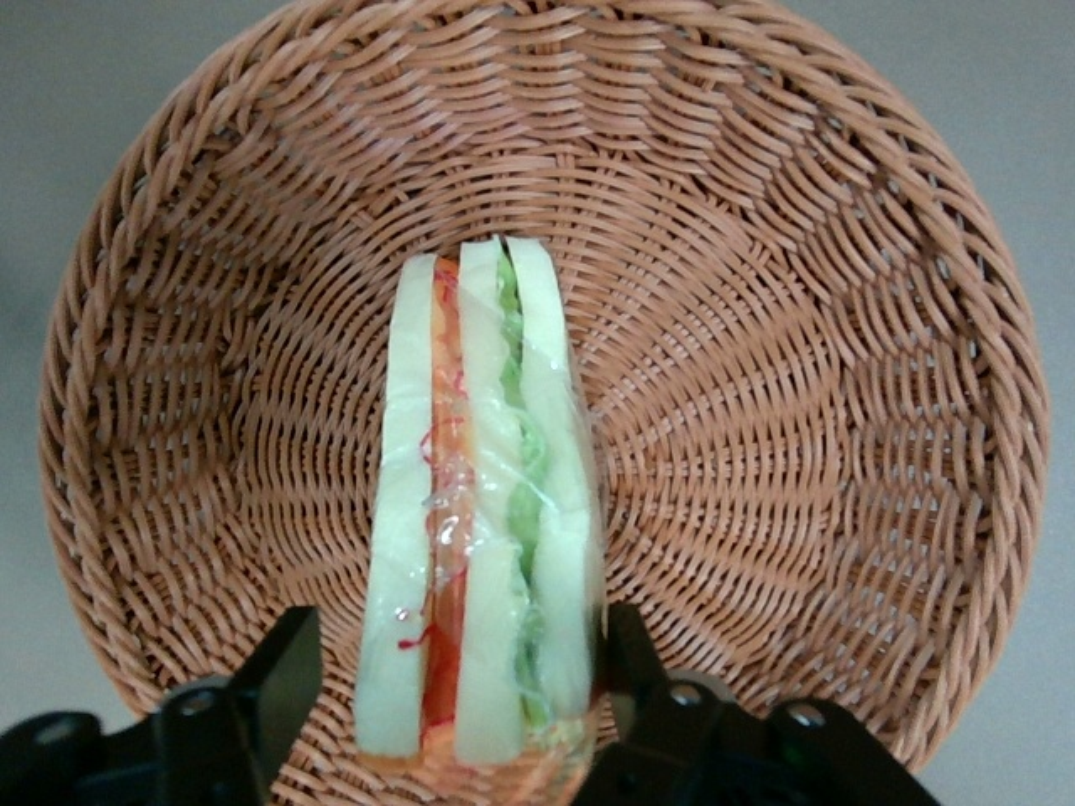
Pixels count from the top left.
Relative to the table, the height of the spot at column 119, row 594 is 5.3 centimetres.
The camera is 23.4 centimetres above the table.
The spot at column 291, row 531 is 1.7 centimetres above the table.
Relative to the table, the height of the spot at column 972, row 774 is 0.0 centimetres.
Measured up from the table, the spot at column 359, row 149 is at 2.6 centimetres.
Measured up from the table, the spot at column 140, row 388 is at 4.1 centimetres.
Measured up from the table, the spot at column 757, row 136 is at 3.5 centimetres.
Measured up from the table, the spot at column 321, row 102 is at 4.2 centimetres.
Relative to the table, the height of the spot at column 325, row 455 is 1.5 centimetres.
